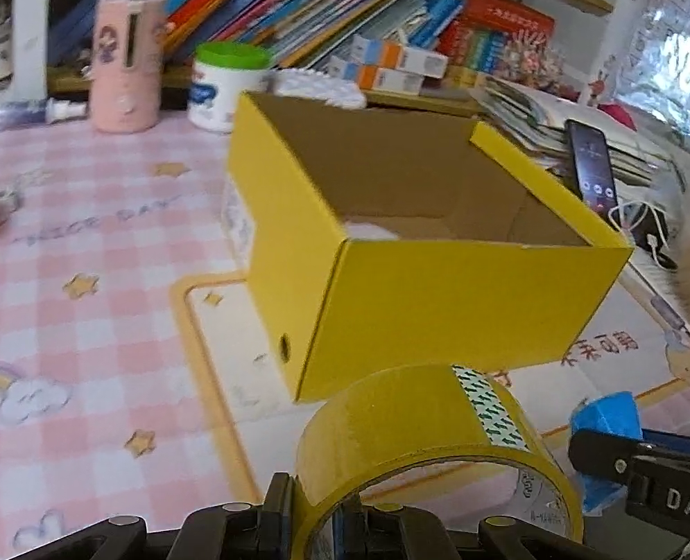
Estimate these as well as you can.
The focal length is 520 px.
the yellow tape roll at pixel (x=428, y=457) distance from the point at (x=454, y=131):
43 cm
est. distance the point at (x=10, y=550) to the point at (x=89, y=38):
65 cm
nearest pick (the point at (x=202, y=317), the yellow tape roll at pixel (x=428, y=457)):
The yellow tape roll at pixel (x=428, y=457)
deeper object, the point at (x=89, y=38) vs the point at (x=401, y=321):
The point at (x=89, y=38)
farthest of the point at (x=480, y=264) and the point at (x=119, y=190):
The point at (x=119, y=190)
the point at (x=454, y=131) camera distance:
48 cm
